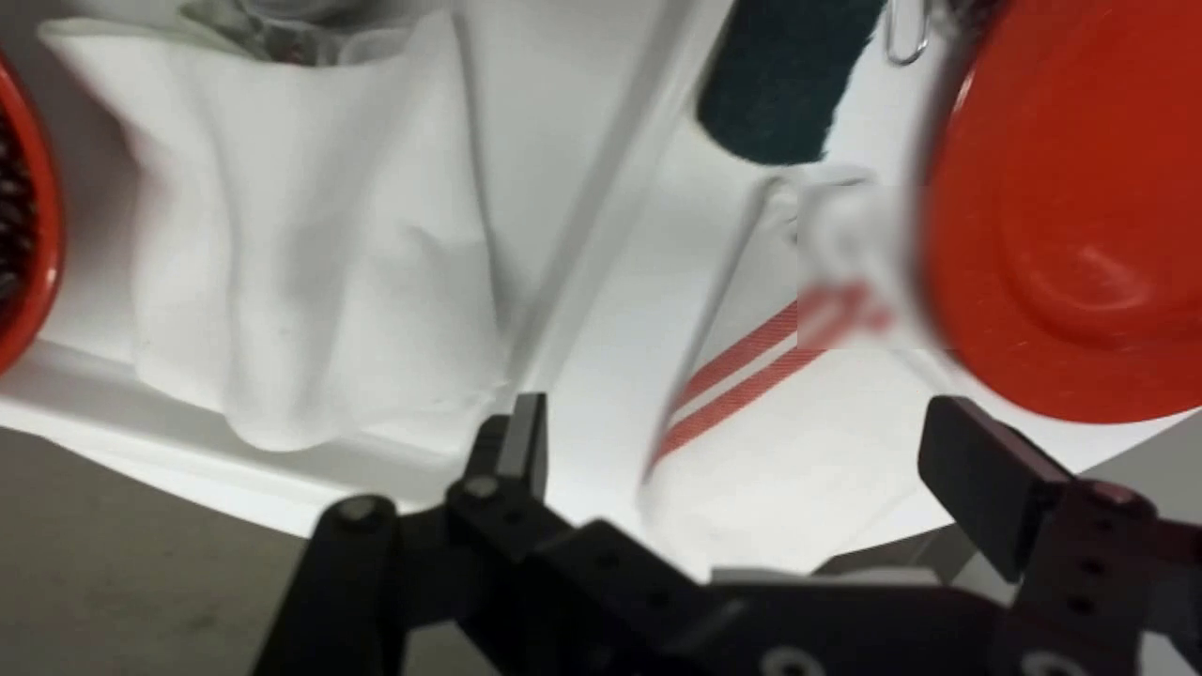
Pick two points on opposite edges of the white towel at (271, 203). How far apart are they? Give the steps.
Actual size ~ 14.4 cm
Endpoints: (254, 60), (302, 447)
Size in pixels = sqrt((302 - 254)**2 + (447 - 60)**2) = 390 px
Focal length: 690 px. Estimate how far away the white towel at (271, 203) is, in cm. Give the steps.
Depth = focal length * actual size / size in pixels = 690 * 14.4 / 390 = 25.5 cm
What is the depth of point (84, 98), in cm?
23.1
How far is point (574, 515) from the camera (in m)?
0.35
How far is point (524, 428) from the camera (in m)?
0.14
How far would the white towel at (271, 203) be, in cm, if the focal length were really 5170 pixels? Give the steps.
Depth = focal length * actual size / size in pixels = 5170 * 14.4 / 390 = 190.9 cm
